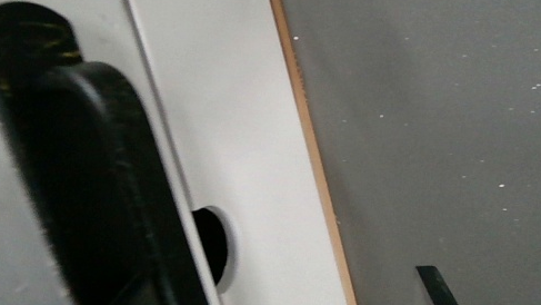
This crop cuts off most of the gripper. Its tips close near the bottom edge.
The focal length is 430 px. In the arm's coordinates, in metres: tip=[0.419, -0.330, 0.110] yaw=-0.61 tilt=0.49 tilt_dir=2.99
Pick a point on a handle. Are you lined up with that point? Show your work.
Handle: pixel (66, 163)
Spot straight below the gripper: (383, 181)
Offset right in the picture ≈ -0.049 m
Offset up in the picture ≈ 0.063 m
Picture right, in the arm's axes = (cos(yaw), sin(yaw)) = (cos(-0.61), sin(-0.61)) = (0.820, -0.573)
Picture up, in the arm's axes = (-sin(yaw), cos(yaw)) = (0.573, 0.820)
Move = offset right * picture right + offset up * picture up = -0.049 * (0.820, -0.573) + 0.063 * (0.573, 0.820) = (-0.004, 0.080) m
Target = tip + move = (0.419, -0.330) + (-0.004, 0.080) = (0.415, -0.250) m
Length of the move = sqrt((-0.004)^2 + 0.080^2) = 0.080 m
Lined up (within 0.02 m)? 0.080 >= 0.02, so no
